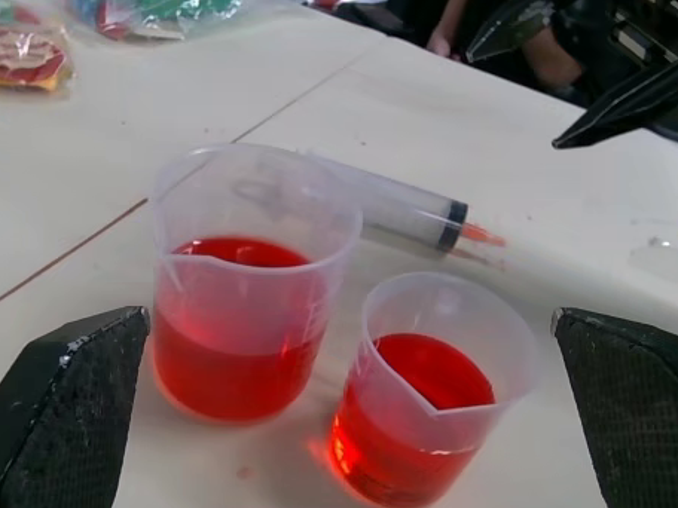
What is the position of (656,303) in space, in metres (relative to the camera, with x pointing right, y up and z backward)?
(0.235, -0.038, -0.452)

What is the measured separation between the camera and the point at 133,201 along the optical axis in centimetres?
39.6

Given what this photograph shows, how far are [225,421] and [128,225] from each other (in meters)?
0.161

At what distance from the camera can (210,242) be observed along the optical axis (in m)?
0.305

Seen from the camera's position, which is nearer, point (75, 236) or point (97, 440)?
point (97, 440)

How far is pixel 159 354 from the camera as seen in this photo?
27.5 centimetres

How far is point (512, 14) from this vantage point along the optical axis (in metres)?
0.296

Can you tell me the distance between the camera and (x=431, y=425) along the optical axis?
226mm

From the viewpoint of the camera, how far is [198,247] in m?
0.302

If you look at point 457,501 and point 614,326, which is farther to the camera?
point 457,501

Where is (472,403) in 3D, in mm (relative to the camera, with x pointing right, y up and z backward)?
(59, -68, -266)

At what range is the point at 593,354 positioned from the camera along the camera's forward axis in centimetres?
9.1

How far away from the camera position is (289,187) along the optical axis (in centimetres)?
29.6

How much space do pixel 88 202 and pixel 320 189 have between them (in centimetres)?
18.4

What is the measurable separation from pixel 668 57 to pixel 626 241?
0.270 metres

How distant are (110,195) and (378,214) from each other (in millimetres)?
189

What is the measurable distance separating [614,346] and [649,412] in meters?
0.010

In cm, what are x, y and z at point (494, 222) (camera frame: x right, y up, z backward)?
(12.2, 2.4, -47.9)

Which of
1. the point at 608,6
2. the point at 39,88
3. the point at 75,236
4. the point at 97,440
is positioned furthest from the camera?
the point at 39,88

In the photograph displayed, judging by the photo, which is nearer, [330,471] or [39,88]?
[330,471]

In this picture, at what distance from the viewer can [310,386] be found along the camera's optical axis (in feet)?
1.024

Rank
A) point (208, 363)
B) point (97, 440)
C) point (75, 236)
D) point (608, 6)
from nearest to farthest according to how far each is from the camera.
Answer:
point (97, 440) → point (208, 363) → point (608, 6) → point (75, 236)
